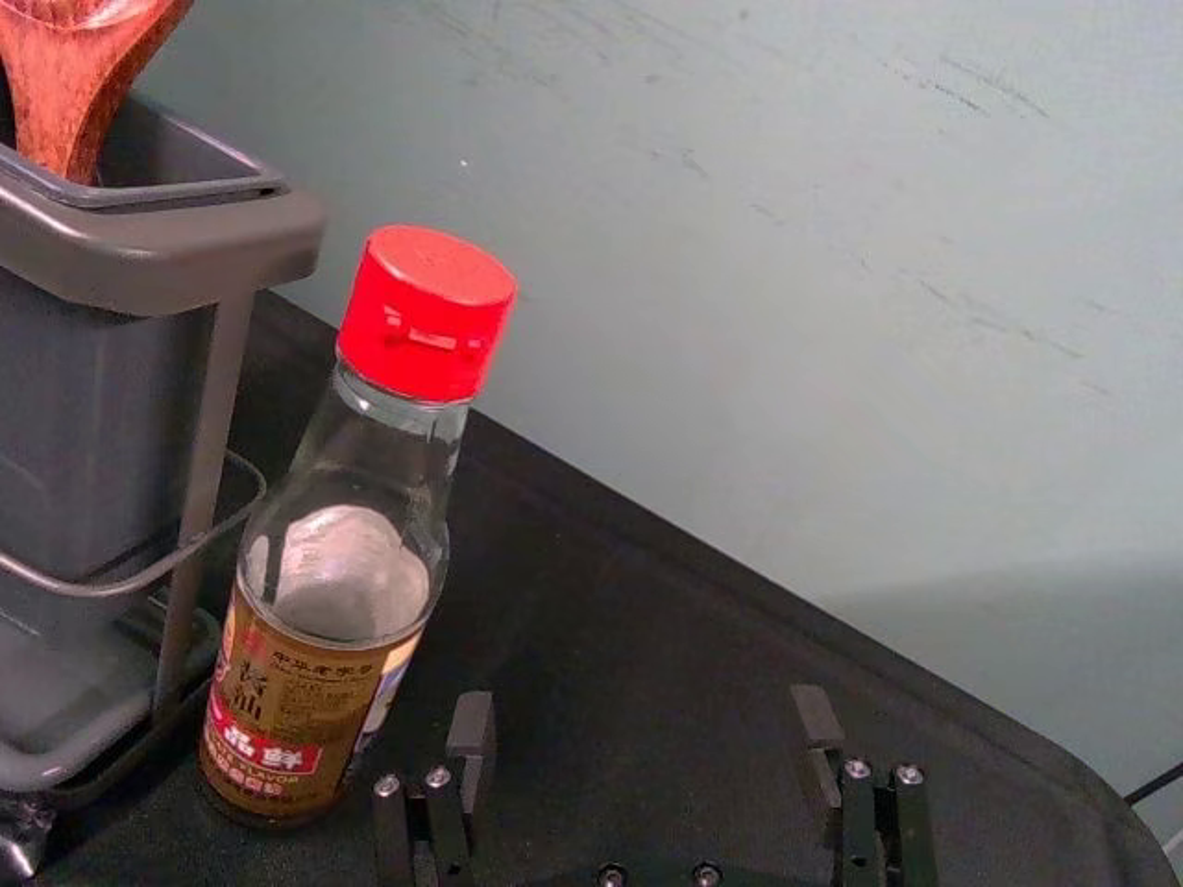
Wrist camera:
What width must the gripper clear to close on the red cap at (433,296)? 0.029 m
